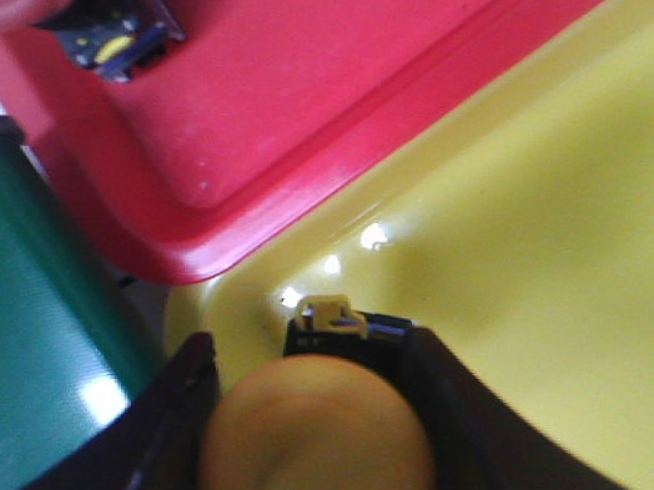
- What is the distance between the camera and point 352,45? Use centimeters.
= 21.2
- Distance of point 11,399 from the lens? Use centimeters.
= 16.3
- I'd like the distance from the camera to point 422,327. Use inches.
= 4.4
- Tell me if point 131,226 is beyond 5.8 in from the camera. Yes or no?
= yes
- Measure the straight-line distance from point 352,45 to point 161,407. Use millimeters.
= 159
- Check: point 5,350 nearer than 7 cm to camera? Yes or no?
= no
